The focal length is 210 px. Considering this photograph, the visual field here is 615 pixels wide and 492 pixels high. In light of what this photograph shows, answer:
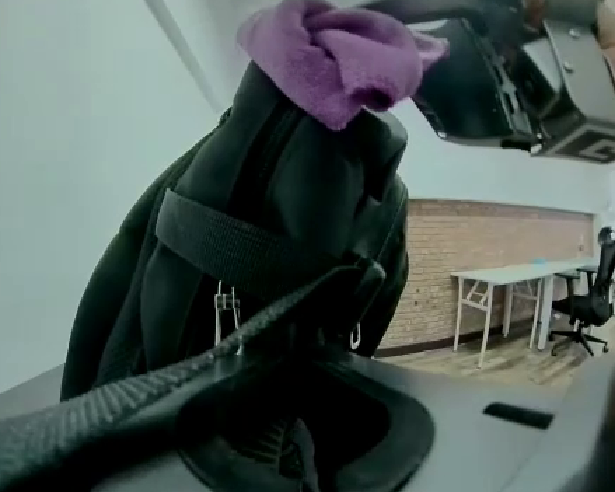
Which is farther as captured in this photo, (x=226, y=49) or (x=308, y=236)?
(x=226, y=49)

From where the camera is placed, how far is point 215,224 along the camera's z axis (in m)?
0.08

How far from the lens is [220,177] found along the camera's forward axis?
0.279 feet

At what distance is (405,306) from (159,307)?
197.0 cm

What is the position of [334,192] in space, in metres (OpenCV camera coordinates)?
(0.013, -0.026, 0.100)

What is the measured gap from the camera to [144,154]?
66.6 cm

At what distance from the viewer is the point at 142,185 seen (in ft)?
2.18

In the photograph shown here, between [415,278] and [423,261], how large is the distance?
0.575 feet

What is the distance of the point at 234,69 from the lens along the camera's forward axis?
1.60m

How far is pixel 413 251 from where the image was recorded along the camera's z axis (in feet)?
6.06

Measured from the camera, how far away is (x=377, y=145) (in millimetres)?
121

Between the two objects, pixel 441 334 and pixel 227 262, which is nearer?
pixel 227 262

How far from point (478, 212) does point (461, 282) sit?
819 mm

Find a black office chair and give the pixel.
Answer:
[586,303]

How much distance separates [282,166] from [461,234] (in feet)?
7.72

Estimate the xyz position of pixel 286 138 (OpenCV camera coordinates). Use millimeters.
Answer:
(-9, -48, 88)

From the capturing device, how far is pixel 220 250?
3.28 inches

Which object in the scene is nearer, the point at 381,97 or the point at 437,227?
the point at 381,97
